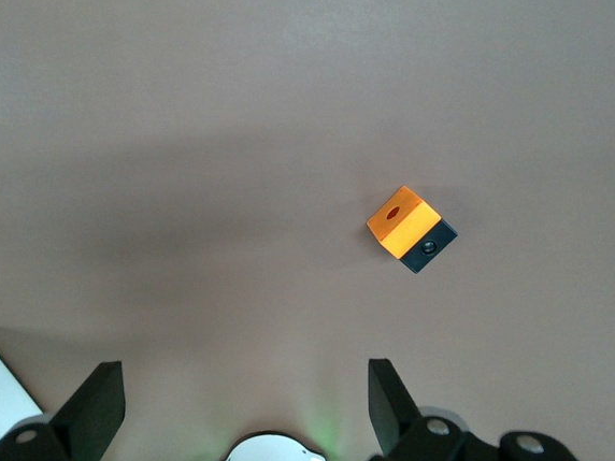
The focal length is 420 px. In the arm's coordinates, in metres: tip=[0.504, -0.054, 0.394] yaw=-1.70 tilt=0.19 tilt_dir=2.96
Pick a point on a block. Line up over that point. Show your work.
Block: pixel (410, 228)
Where the gripper would land: (265, 169)
Gap right in the picture ≈ 0.171 m
Gap up in the picture ≈ -0.058 m
Picture right, in the arm's axes = (cos(yaw), sin(yaw)) = (cos(-1.70), sin(-1.70)) = (-0.129, -0.992)
Picture up, in the arm's axes = (-sin(yaw), cos(yaw)) = (0.992, -0.129)
Move = gap right * picture right + gap up * picture up = 0.171 * (-0.129, -0.992) + (-0.058) * (0.992, -0.129) = (-0.080, -0.162) m
New position = tip + move = (0.504, -0.054) + (-0.080, -0.162) = (0.424, -0.216) m
Distance to move = sqrt((-0.080)^2 + (-0.162)^2) = 0.181 m
Lined up already (within 0.02 m)? 0.181 >= 0.02, so no
